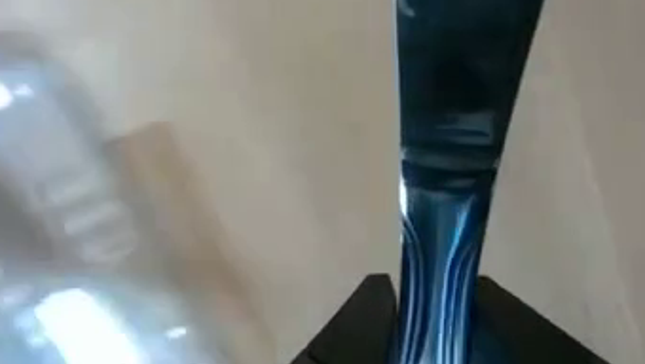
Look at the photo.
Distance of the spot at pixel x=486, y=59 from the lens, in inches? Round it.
I'd say 3 in.

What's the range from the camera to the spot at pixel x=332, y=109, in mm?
That's 165 mm.

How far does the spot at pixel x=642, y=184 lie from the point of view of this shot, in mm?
It's 146 mm away.

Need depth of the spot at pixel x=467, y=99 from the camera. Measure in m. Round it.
The spot at pixel x=467, y=99 sits about 0.07 m away.

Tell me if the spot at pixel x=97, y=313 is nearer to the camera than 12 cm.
No.

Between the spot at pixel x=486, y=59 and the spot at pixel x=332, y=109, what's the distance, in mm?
Looks like 95 mm.

